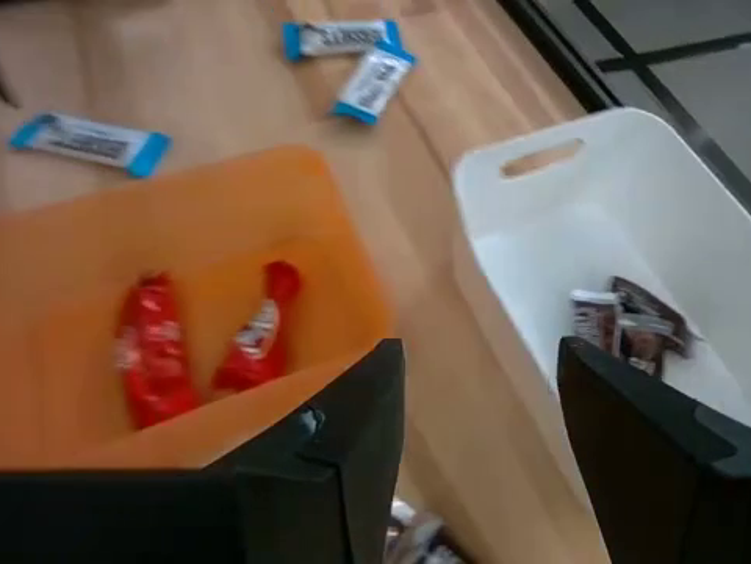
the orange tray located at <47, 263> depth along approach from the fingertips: 144 millimeters
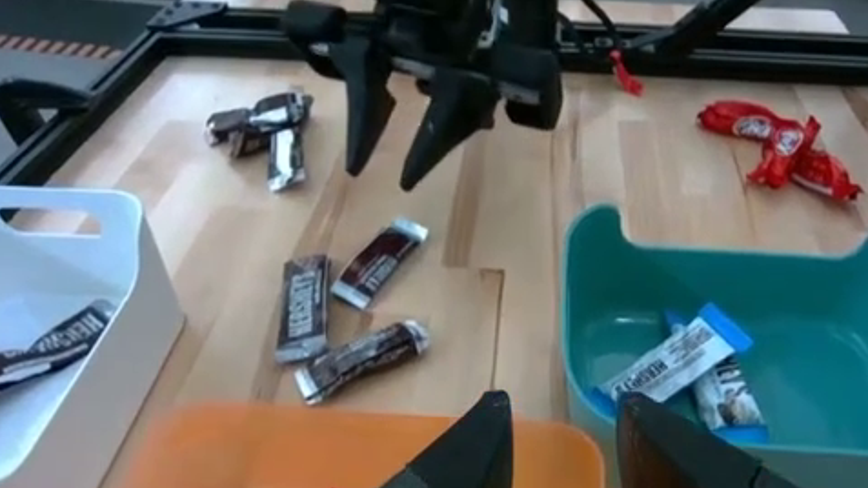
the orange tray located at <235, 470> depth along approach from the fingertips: 137 millimeters
